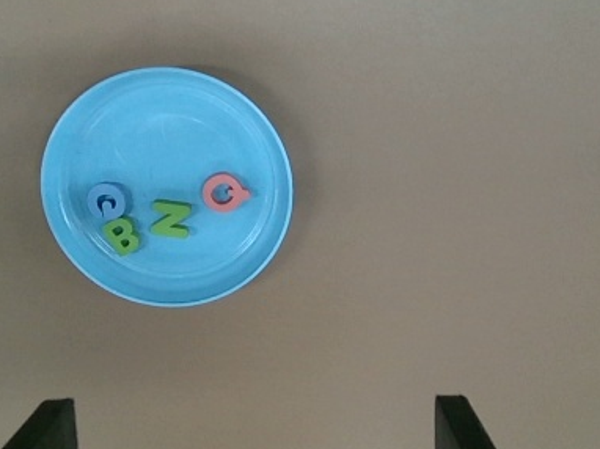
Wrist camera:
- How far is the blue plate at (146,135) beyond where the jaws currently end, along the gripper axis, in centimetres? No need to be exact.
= 33
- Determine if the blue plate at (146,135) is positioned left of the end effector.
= Yes
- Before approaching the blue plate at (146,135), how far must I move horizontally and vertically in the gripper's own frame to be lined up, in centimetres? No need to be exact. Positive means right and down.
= [-11, -6]
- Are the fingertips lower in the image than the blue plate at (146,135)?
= Yes
